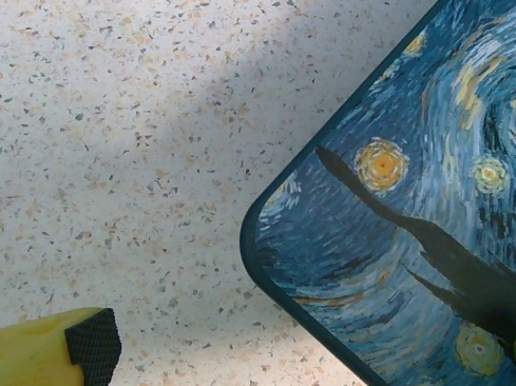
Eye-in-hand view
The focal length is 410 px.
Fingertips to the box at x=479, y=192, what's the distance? 2.0 inches
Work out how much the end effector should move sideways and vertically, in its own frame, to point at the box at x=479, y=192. right: 1.6 inches; up: 1.0 inches
